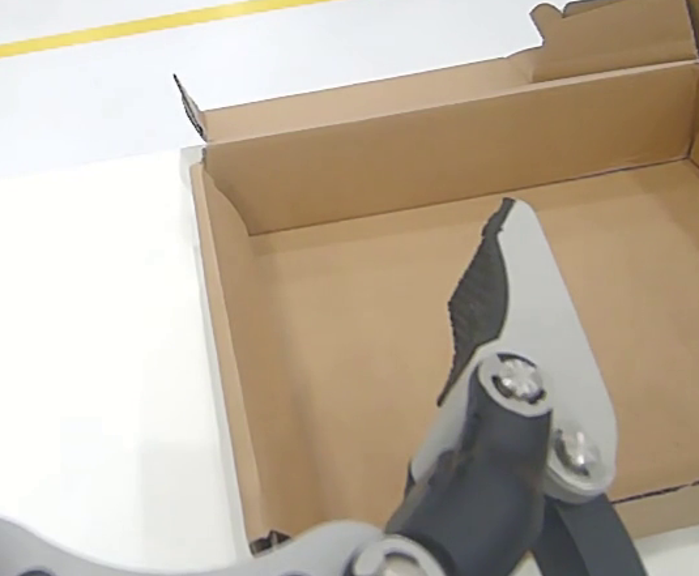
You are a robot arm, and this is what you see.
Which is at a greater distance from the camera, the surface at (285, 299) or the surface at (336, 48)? The surface at (336, 48)
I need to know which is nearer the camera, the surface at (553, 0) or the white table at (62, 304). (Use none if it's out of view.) The white table at (62, 304)
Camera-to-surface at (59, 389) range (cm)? 33.7 centimeters
